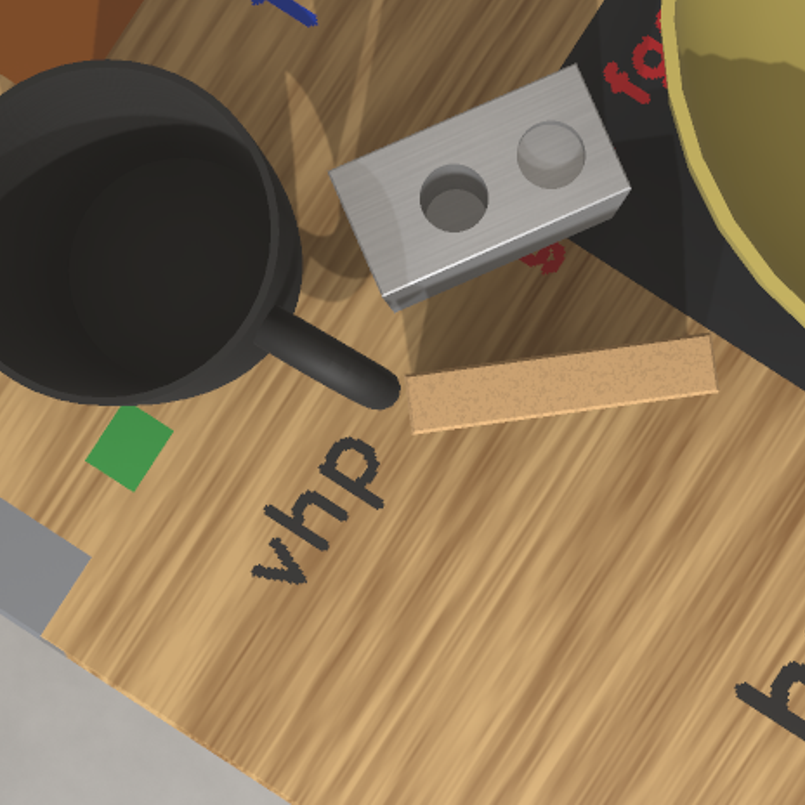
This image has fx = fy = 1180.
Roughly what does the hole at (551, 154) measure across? about 1.6 centimeters
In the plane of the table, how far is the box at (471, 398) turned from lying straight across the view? about 8 degrees
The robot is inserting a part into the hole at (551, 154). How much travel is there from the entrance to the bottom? about 0.4 centimeters
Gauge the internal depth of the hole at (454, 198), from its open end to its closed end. about 3.0 centimeters
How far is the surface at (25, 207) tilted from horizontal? about 85 degrees
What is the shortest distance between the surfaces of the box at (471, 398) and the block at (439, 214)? about 1.8 centimeters
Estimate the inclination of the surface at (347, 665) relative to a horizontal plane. about 0 degrees
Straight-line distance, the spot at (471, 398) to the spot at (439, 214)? about 5.6 centimeters
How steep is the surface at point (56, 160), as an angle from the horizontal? about 85 degrees
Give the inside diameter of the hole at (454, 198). about 1.6 centimeters
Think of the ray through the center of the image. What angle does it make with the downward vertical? about 4 degrees
